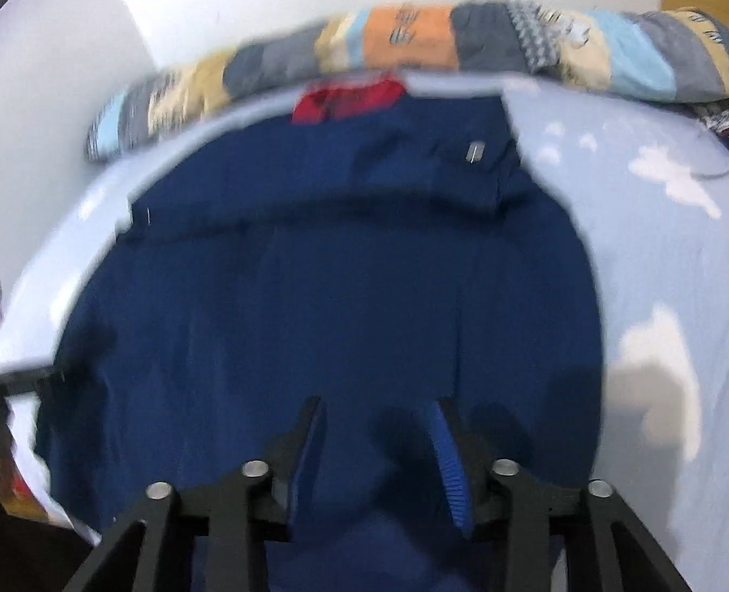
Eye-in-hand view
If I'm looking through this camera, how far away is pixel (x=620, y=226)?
around 8.2 inches
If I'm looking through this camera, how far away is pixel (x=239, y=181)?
around 12.8 inches
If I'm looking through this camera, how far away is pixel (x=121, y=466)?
around 7.0 inches
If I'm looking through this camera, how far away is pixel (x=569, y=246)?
around 7.4 inches
